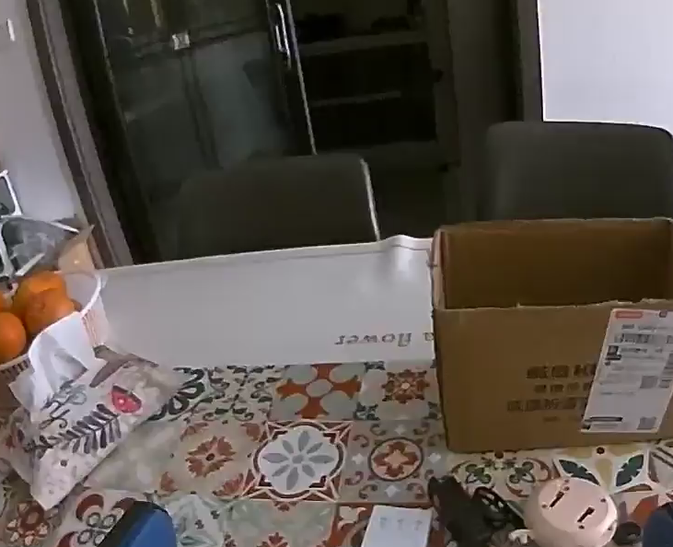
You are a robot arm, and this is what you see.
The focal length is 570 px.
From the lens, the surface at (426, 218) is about 267 cm away.
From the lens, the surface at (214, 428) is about 57 cm away.
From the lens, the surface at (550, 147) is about 95 cm away.
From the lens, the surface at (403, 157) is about 332 cm away.
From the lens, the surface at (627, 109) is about 145 cm away.
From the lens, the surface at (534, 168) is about 96 cm away.
